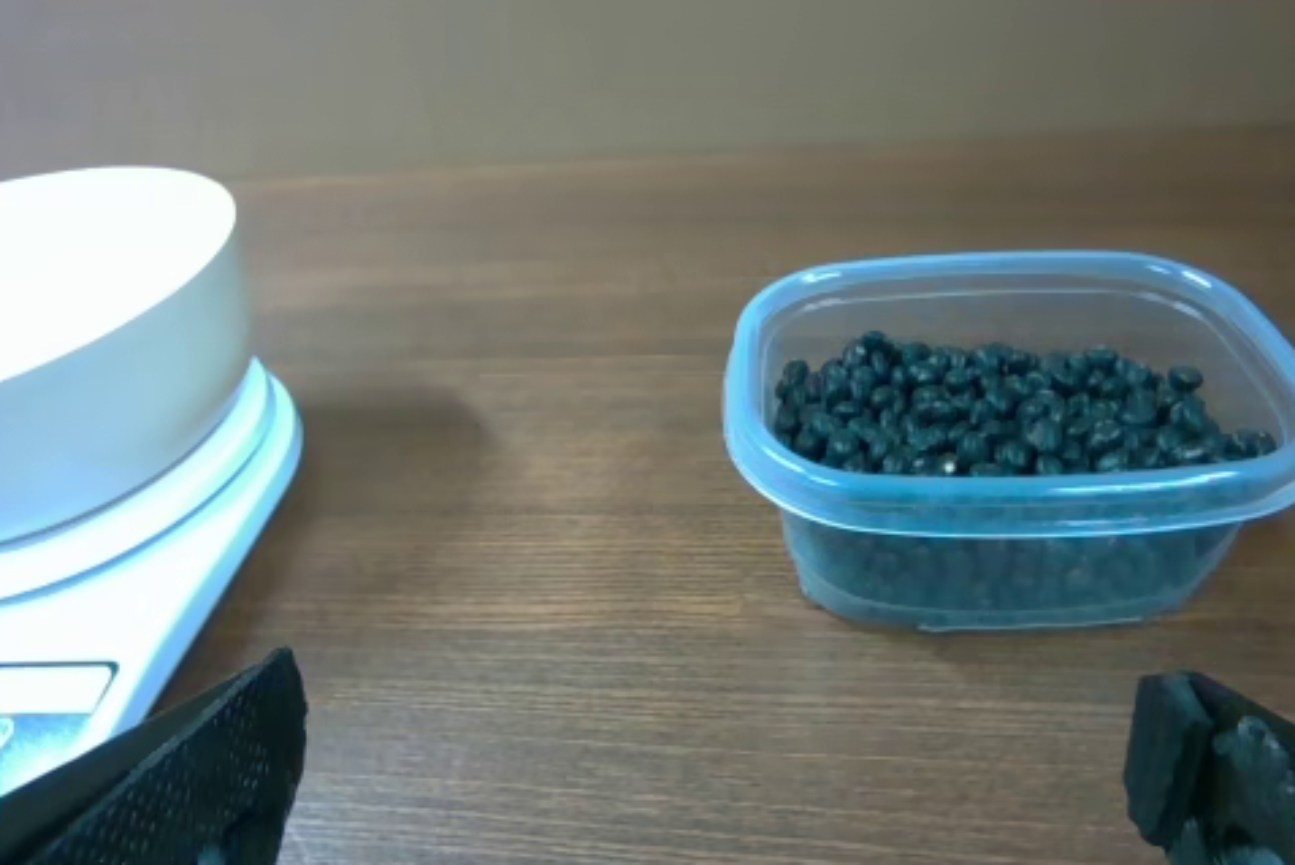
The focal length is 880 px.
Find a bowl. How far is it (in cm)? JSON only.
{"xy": [1060, 551], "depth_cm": 23.1}
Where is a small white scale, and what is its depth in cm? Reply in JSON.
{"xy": [85, 421], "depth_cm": 25.1}
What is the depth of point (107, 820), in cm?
6.5
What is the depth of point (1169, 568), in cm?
24.1
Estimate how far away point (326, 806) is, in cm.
23.7
